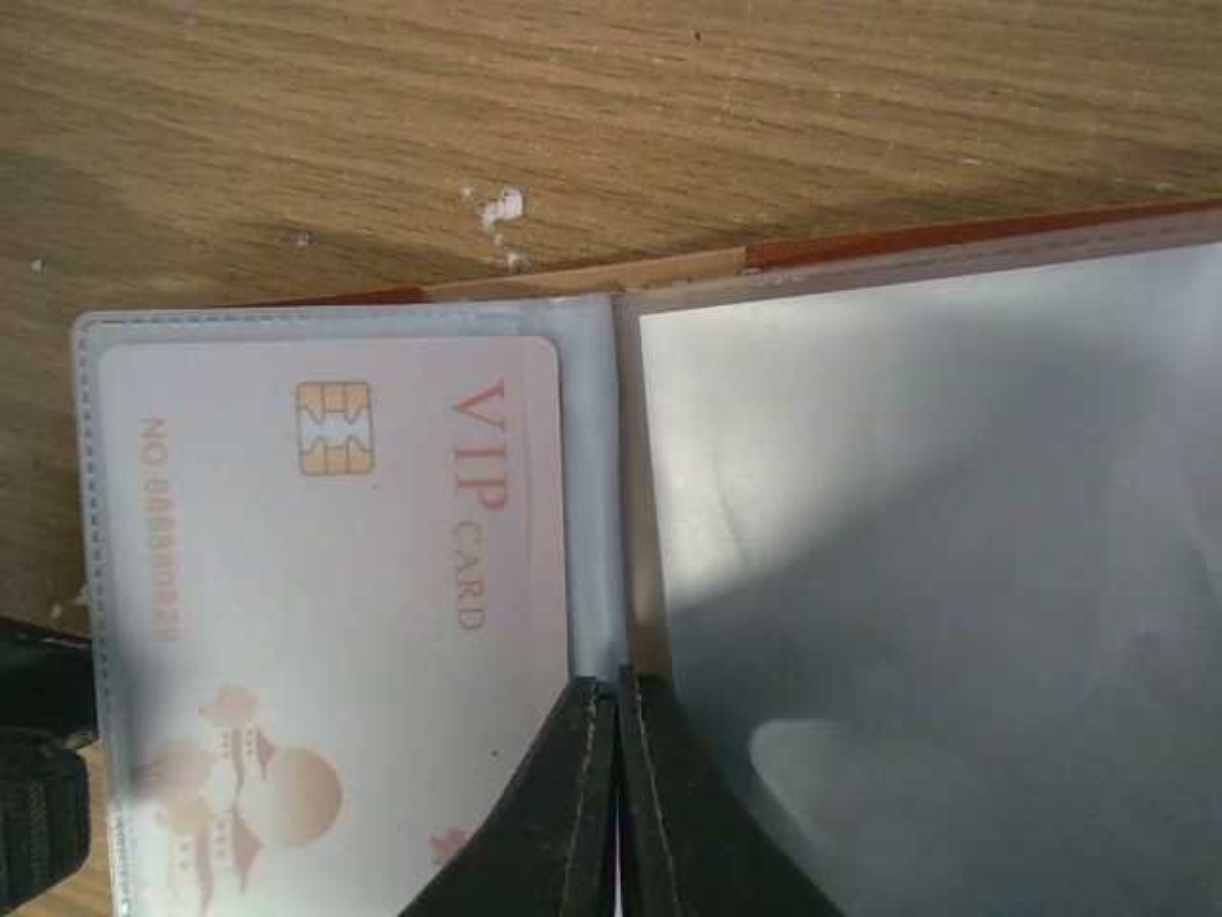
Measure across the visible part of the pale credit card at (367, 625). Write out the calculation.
Real span ~ 5.7 cm
Edges: (105, 635), (565, 619)
Apparent span = sqrt((565 - 105)**2 + (635 - 619)**2) = 460 px
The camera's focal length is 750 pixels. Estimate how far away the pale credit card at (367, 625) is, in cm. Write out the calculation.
Depth = focal length * real span / apparent span = 750 * 5.7 / 460 = 9.3 cm
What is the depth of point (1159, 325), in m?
0.080
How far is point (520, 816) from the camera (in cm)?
6.1
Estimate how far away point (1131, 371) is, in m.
0.081
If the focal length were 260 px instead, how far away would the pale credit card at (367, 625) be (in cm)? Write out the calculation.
Depth = focal length * real span / apparent span = 260 * 5.7 / 460 = 3.2 cm
